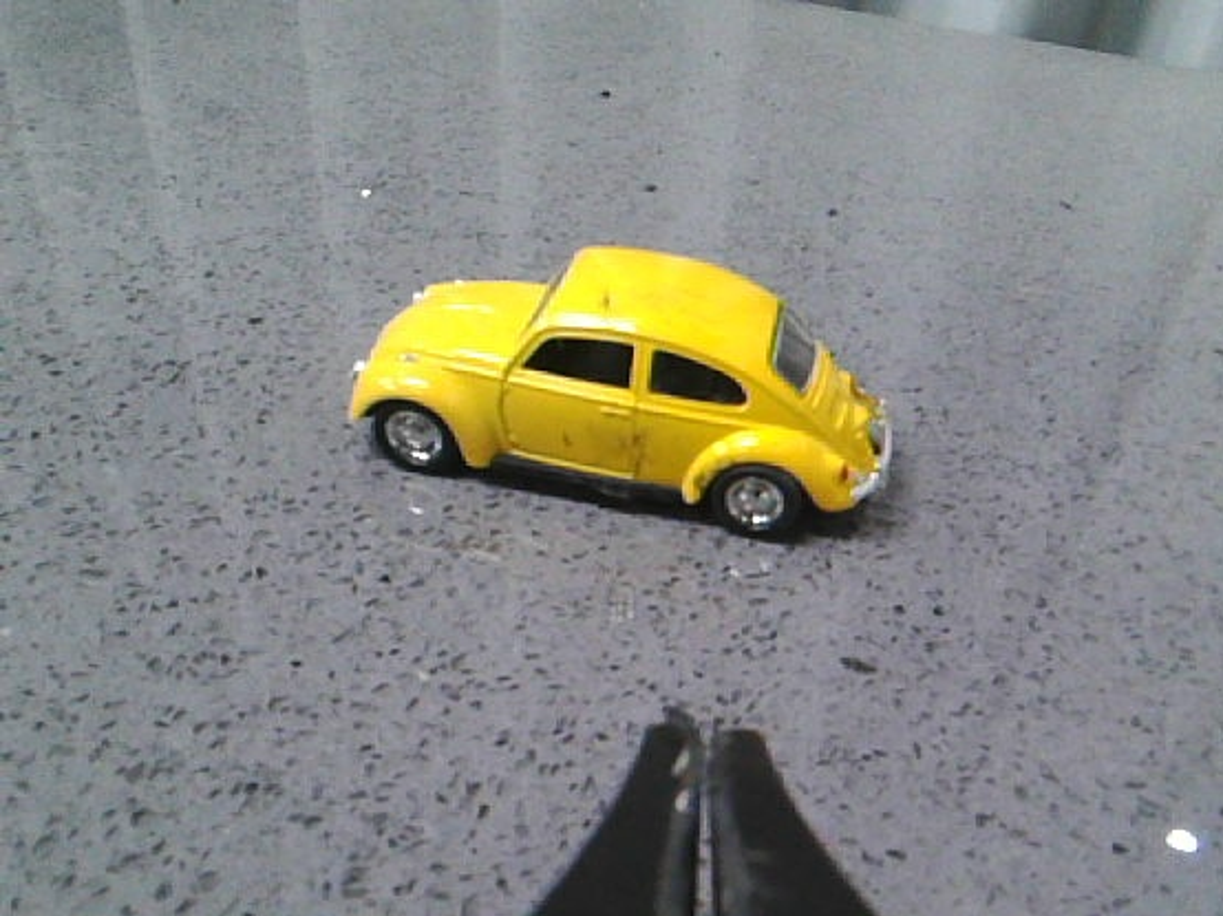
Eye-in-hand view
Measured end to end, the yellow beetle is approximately 0.104 m.
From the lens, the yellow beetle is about 0.201 m away.
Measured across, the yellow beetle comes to 0.047 m.
